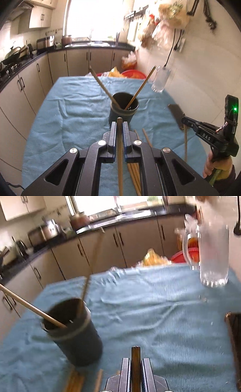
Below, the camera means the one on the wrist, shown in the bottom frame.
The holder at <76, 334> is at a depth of 9 inches.
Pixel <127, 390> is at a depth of 3 inches.
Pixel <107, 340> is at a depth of 12 inches.
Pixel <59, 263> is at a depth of 67 inches.
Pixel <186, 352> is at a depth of 10 inches.
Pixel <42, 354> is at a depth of 13 inches.
